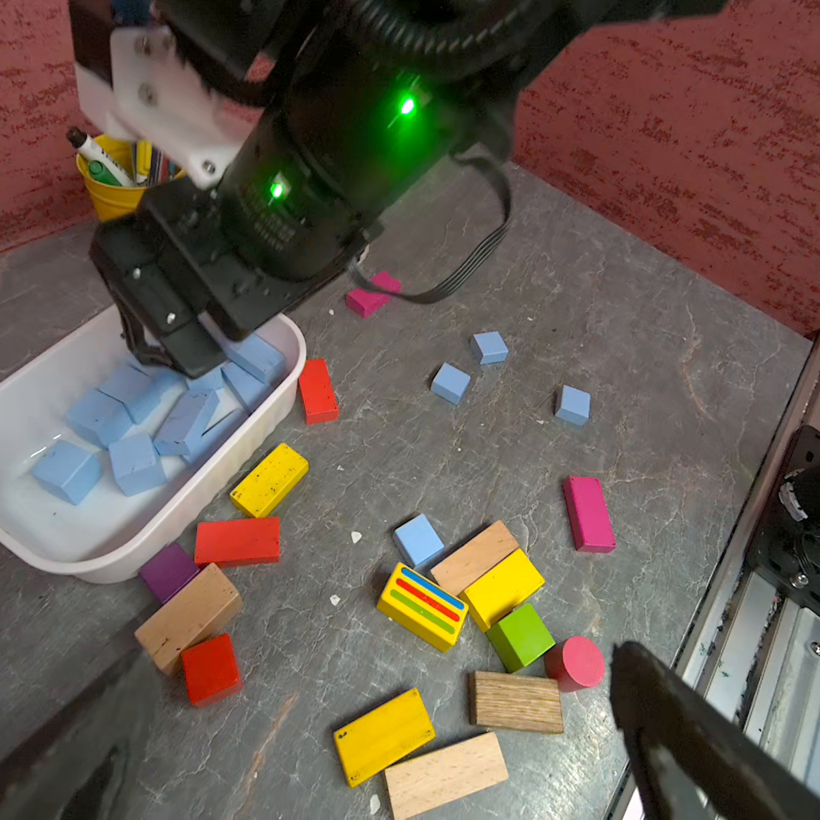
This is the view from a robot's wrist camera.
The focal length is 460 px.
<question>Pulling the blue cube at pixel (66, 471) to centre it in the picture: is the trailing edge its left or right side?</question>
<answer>left</answer>
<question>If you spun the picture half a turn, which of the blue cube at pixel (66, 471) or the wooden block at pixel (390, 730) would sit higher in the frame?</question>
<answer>the wooden block</answer>
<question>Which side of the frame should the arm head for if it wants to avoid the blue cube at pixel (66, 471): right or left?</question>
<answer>right</answer>
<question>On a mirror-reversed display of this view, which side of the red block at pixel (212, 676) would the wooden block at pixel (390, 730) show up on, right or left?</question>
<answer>left</answer>
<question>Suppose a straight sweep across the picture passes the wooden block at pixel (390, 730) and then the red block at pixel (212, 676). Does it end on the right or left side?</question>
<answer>left</answer>
